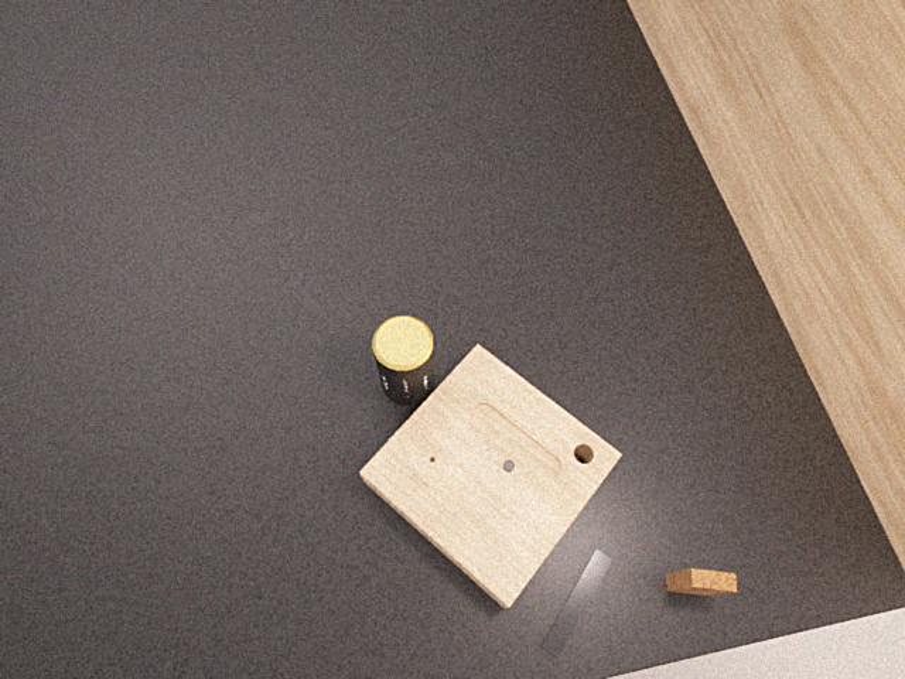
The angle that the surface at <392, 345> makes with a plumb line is 90°.
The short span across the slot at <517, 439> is 1.0 inches.
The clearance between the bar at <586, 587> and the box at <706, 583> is 2.4 inches.
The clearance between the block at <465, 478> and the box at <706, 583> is 4.5 inches.
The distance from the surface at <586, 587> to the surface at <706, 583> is 5.0 inches.
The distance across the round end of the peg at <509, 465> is 0.5 inches.
